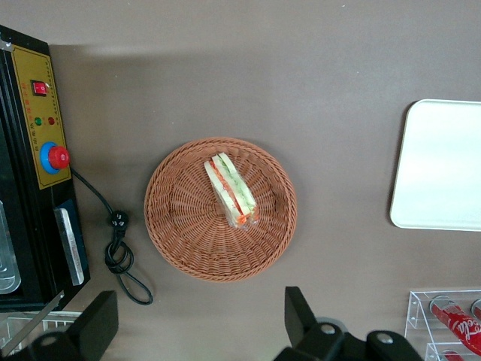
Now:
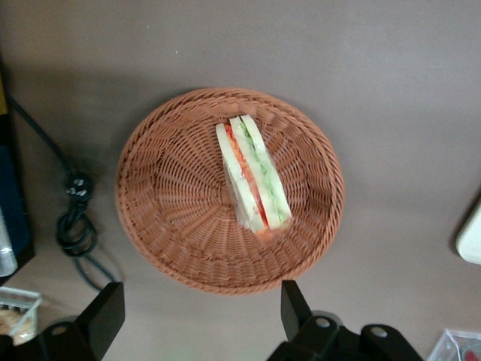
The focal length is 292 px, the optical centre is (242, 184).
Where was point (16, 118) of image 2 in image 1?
[74, 181]
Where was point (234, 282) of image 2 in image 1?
[235, 271]
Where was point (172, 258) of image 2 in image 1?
[189, 260]
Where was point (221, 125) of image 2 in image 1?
[207, 162]
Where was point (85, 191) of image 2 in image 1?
[123, 222]
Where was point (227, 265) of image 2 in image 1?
[229, 261]
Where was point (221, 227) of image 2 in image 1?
[219, 232]
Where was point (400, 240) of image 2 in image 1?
[349, 221]
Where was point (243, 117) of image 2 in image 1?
[220, 154]
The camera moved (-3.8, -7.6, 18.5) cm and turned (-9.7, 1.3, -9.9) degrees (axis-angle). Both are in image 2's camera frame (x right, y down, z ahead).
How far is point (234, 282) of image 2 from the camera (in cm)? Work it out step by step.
Same point in image 1: (235, 271)
Lens distortion: small
Without the rotation = (235, 271) rotated by (9.7, -1.3, 9.9) degrees = (219, 217)
Disparity in y = 217 - 282 = -65 px
Pixels from centre = 217 - 184 = 33 px
Depth = (focal length × move down - pixels from centre × move ahead) / disparity = (292 × (-7.6) - 33 × 18.5) / (-65) = (-2219.2 - 610.5) / (-65) = -2829.7 / (-65) = 43.5 cm
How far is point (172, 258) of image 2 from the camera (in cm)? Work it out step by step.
Same point in image 1: (189, 260)
Lens distortion: small
Without the rotation = (189, 260) rotated by (9.7, -1.3, 9.9) degrees = (176, 199)
Disparity in y = 199 - 258 = -59 px
Pixels from centre = 199 - 184 = 15 px
Depth = (focal length × move down - pixels from centre × move ahead) / disparity = (292 × (-7.6) - 15 × 18.5) / (-59) = (-2219.2 - 277.5) / (-59) = -2496.7 / (-59) = 42.3 cm
